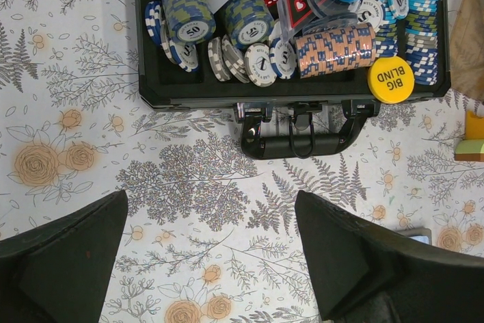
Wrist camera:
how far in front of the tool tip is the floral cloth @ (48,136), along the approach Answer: 0.124 metres.
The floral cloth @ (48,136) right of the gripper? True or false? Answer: False.
